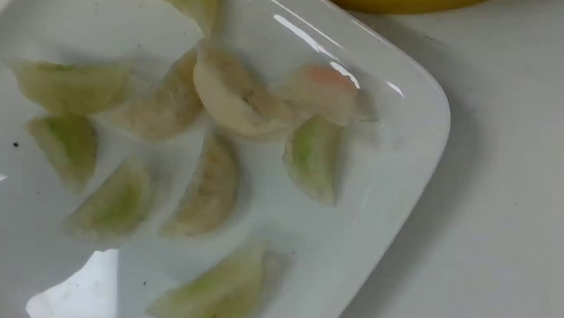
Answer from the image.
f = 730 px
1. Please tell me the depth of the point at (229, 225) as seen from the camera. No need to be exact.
0.36 meters
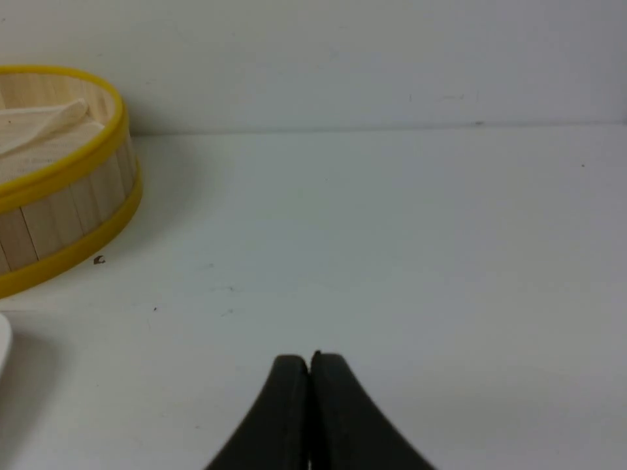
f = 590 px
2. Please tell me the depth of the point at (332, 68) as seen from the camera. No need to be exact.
0.54 meters
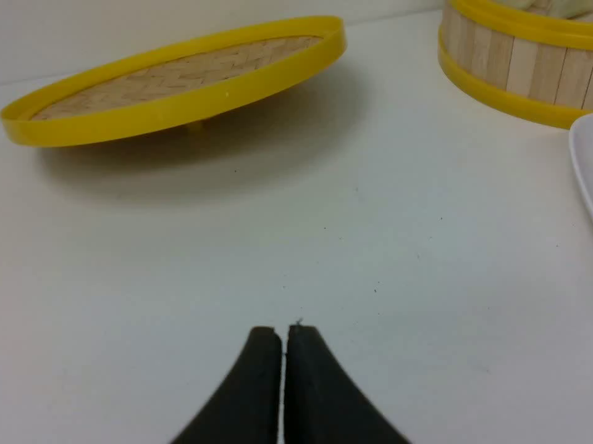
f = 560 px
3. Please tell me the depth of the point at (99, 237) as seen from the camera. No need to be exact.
0.35 meters
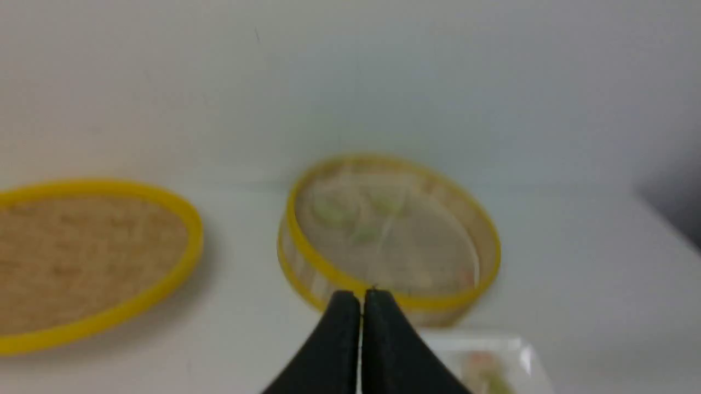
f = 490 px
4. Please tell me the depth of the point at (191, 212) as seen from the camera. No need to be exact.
0.49 meters
